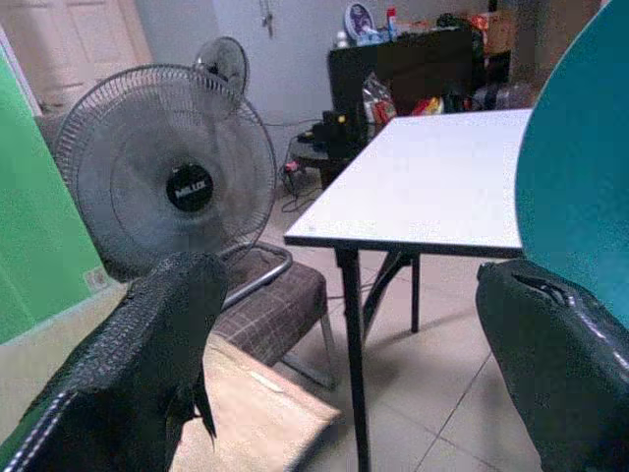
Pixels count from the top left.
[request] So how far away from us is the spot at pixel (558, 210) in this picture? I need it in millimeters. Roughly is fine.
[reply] Approx. 217 millimeters.
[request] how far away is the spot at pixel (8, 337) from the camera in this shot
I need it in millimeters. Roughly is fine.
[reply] Approx. 401 millimeters.
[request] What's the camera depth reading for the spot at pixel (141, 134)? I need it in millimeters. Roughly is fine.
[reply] Approx. 751 millimeters.
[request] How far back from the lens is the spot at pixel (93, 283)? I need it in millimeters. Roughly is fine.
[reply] Approx. 453 millimeters.
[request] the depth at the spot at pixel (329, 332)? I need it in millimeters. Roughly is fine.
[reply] Approx. 1090 millimeters.
